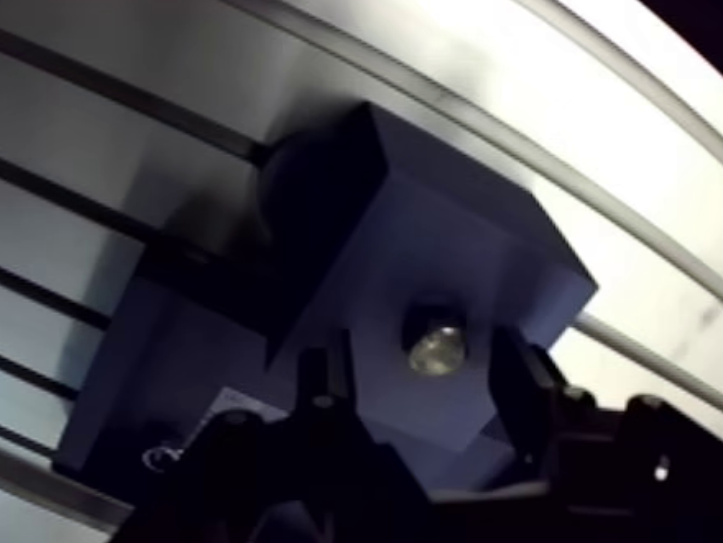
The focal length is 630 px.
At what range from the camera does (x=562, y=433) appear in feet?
0.388

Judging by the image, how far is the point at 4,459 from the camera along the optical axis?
0.297 m

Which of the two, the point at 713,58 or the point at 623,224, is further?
the point at 623,224

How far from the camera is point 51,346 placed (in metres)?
0.263

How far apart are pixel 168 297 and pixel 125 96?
0.251 feet

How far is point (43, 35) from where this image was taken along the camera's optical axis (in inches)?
7.68

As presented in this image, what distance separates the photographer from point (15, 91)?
0.670ft

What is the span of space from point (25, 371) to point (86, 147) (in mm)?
126

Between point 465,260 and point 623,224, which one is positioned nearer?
point 465,260

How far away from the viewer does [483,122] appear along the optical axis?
0.230m

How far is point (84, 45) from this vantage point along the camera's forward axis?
0.199 m

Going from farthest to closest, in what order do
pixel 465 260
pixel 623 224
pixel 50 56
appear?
pixel 623 224
pixel 50 56
pixel 465 260

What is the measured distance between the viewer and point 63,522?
308mm

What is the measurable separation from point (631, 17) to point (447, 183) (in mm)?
107

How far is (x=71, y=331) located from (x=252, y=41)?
150mm

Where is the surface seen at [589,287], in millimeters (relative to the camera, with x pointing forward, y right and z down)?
(182, 69, 4)

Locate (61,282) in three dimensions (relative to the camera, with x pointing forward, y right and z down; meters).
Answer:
(0.247, -0.127, 0.004)
